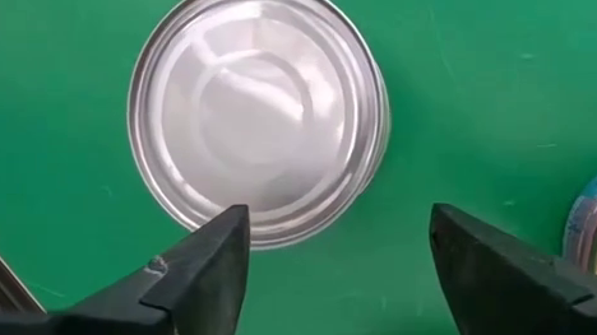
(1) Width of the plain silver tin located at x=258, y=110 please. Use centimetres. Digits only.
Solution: 8.4
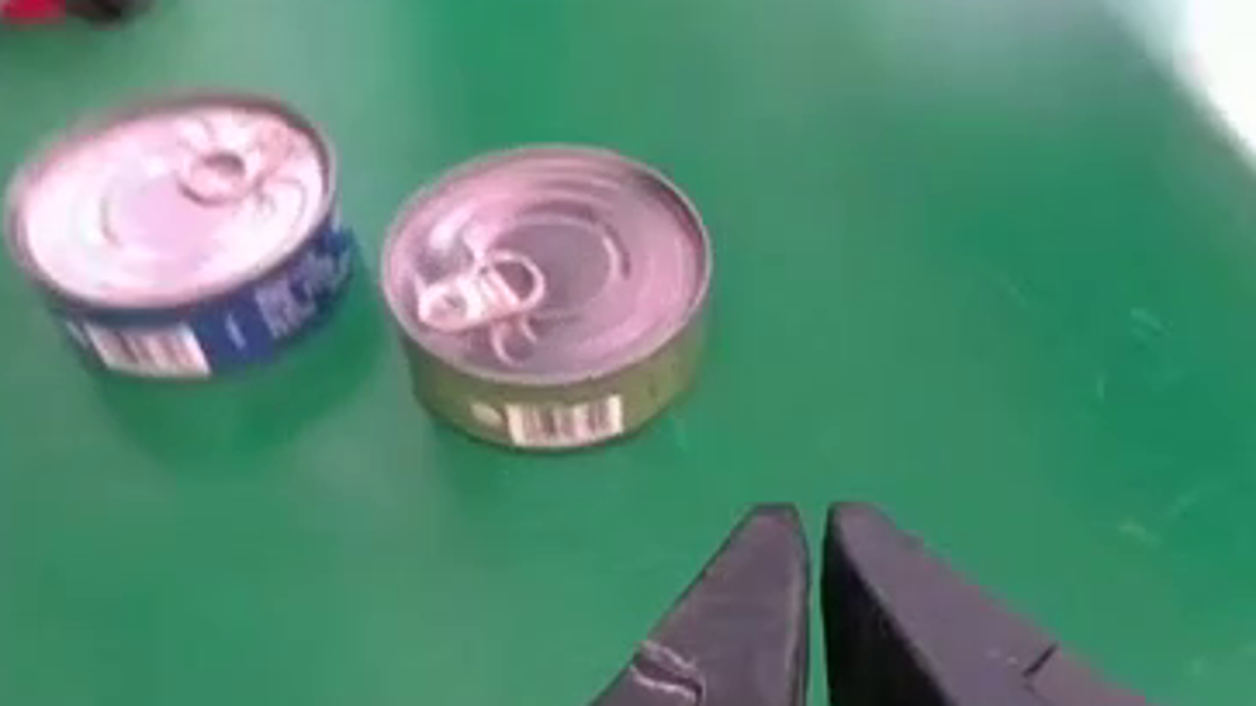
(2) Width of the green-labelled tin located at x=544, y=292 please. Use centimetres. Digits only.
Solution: 8.1
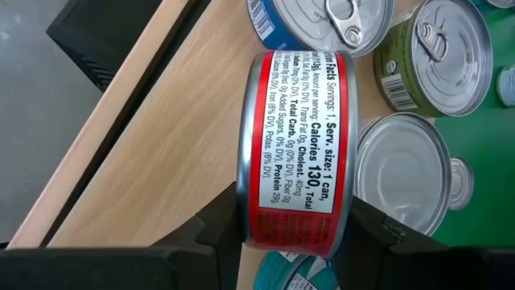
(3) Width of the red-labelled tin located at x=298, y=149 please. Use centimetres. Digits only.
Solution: 3.2
